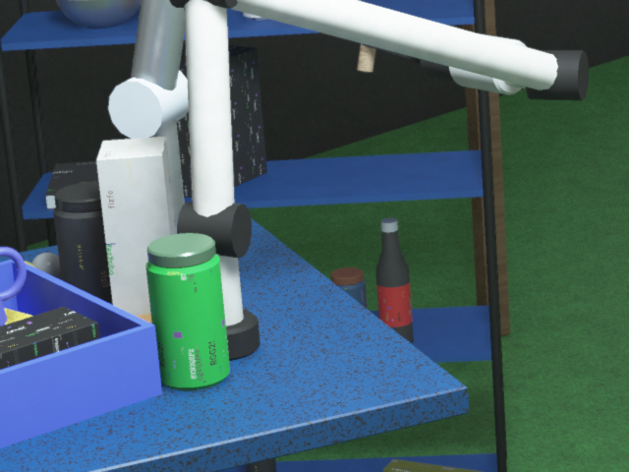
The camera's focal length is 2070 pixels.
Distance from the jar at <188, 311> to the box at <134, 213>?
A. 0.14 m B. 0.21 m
B
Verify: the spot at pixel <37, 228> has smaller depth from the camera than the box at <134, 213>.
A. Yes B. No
B
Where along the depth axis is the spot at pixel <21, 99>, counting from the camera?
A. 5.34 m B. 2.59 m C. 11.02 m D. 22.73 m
A
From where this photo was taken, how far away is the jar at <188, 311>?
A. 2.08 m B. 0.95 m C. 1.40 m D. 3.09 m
A
